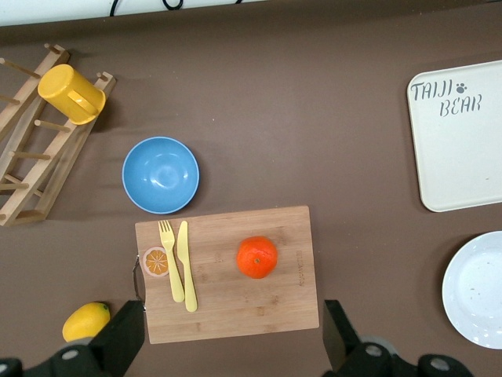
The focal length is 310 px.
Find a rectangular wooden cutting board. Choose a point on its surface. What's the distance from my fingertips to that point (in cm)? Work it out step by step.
Where the fingertips would meet: at (234, 306), depth ≈ 16.4 cm
Rectangular wooden cutting board: at (227, 315), depth ≈ 58.4 cm
Forward = object depth − fingertip depth = 58.4 − 16.4 = 42.0 cm
Right of the fingertips ≈ -3.9 cm
Down from the fingertips ≈ 17.5 cm
Straight-line distance = √(forward² + right² + down²) = √(42.0² + (-3.9)² + 17.5²) = 45.7 cm
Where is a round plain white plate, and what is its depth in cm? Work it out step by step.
Position in the image: (478, 292)
Opposite edges: (471, 239), (471, 342)
Apparent size = 342 − 239 = 103 px
True size ≈ 19.7 cm
Depth = focal length × true size / apparent size = 310 × 19.7 / 103 = 59.3 cm
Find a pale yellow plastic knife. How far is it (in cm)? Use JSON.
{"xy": [187, 264], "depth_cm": 57.6}
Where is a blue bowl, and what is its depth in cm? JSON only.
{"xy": [160, 175], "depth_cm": 57.2}
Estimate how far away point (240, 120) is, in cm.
58.1
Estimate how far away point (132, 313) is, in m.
0.137
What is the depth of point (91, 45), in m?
0.574
